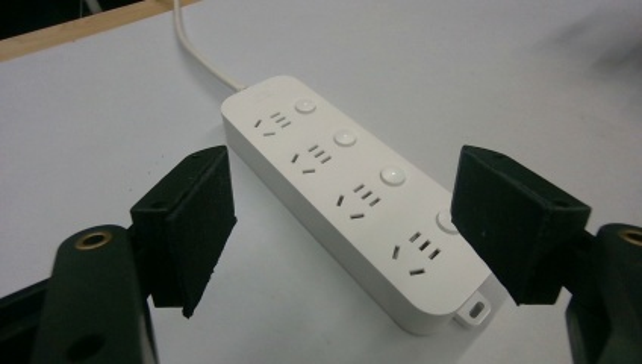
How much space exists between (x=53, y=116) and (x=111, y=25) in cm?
18.5

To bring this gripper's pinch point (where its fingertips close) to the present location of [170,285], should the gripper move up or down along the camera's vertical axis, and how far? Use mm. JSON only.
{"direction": "down", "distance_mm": 22}

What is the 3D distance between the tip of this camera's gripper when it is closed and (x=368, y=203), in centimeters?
7.9

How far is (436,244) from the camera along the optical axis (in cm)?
17.2

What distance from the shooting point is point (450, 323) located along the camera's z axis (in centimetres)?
17.5

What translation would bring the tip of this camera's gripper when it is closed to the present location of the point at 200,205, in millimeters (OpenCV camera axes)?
(-41, 4, -27)

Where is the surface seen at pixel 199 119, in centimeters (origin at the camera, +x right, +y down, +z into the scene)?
(-10.4, -5.4, 28.0)

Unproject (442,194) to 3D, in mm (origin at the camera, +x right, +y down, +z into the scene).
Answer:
(72, 7, 193)

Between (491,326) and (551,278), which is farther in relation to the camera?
(491,326)

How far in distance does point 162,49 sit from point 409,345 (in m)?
0.364

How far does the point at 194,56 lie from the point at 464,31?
0.302 metres

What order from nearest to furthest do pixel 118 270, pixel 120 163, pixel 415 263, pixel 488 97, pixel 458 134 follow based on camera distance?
1. pixel 118 270
2. pixel 415 263
3. pixel 120 163
4. pixel 458 134
5. pixel 488 97

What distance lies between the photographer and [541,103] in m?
0.297

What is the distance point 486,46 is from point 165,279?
1.307 feet

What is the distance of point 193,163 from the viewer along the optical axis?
0.310 feet

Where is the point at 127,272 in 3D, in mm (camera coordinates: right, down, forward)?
(-37, 17, 62)

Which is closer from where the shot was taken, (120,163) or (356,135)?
(356,135)

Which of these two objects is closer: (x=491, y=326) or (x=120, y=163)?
(x=491, y=326)

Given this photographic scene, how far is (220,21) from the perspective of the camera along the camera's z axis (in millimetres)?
392

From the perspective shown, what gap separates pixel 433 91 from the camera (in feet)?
1.008

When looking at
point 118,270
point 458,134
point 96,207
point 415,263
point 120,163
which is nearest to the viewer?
point 118,270

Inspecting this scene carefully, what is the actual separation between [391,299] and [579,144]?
217 mm

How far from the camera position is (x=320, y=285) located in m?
0.189

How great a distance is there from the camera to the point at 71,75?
1.058ft

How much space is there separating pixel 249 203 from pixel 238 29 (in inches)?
9.90

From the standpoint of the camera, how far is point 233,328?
0.570 feet

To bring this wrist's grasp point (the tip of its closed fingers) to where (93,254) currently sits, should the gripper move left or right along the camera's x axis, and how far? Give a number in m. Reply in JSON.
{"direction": "left", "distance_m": 0.056}
